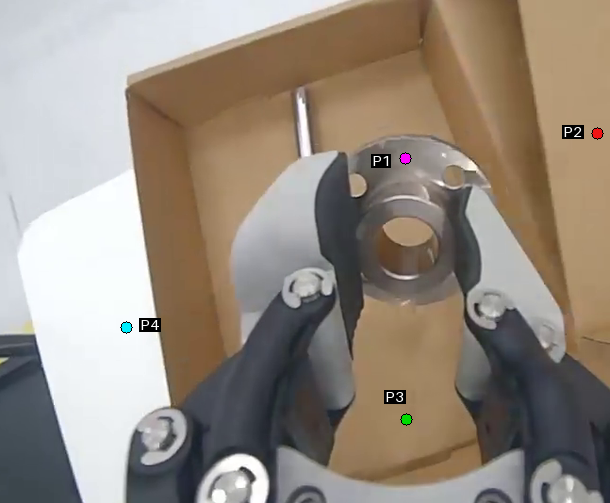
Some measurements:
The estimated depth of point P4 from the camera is 36.1 centimeters.
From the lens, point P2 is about 20.1 centimeters away.
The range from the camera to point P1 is 12.0 centimeters.
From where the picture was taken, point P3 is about 30.8 centimeters away.
